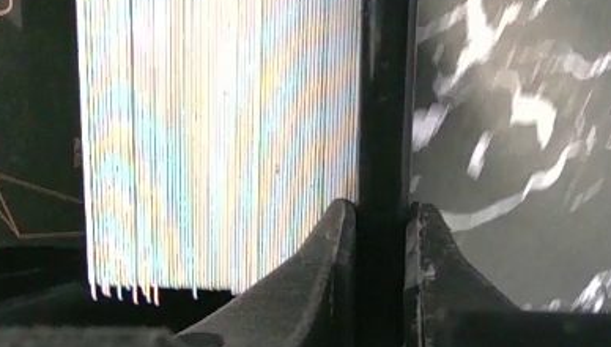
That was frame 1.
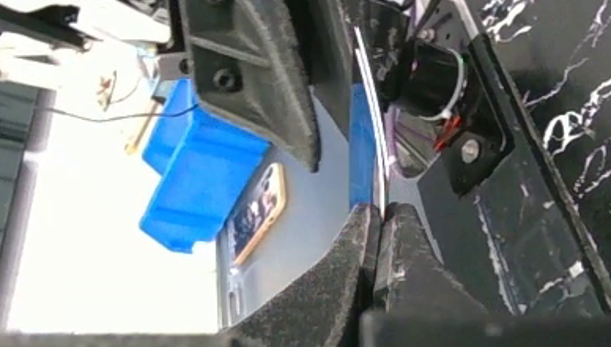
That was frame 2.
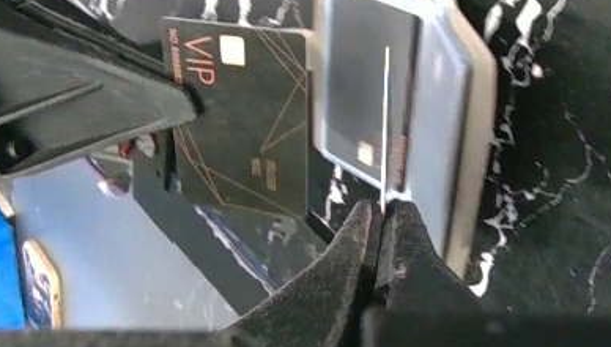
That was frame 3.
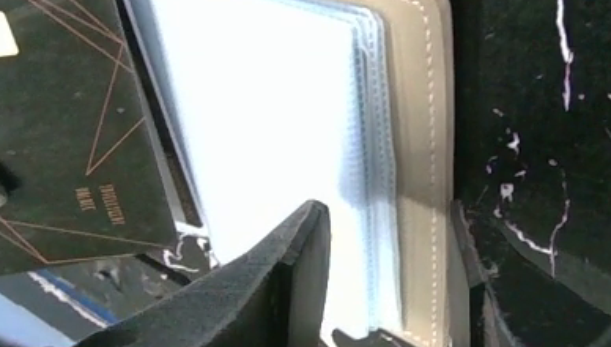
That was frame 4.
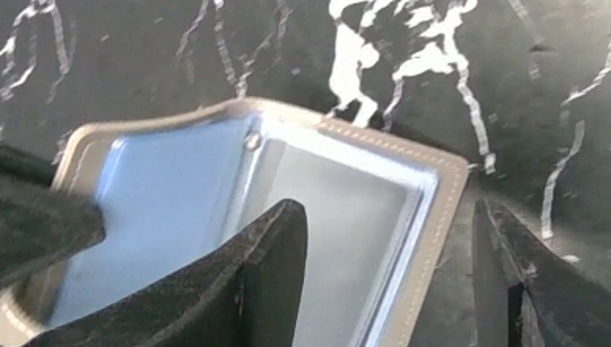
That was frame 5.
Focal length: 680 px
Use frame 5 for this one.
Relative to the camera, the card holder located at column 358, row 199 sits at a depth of 0.258 meters.
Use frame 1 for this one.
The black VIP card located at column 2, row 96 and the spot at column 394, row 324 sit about 0.134 meters from each other.
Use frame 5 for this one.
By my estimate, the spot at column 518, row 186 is 0.244 meters from the camera.
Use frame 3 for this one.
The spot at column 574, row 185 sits 0.248 meters from the camera.
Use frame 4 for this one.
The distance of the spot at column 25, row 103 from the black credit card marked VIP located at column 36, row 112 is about 0.003 meters.
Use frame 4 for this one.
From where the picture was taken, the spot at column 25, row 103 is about 0.180 meters away.
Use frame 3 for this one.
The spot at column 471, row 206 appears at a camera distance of 0.277 meters.
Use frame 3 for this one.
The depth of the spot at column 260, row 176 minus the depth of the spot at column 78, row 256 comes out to -0.464 meters.
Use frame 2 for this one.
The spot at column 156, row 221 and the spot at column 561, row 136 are 0.683 meters apart.
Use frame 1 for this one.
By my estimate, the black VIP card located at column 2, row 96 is 0.179 meters from the camera.
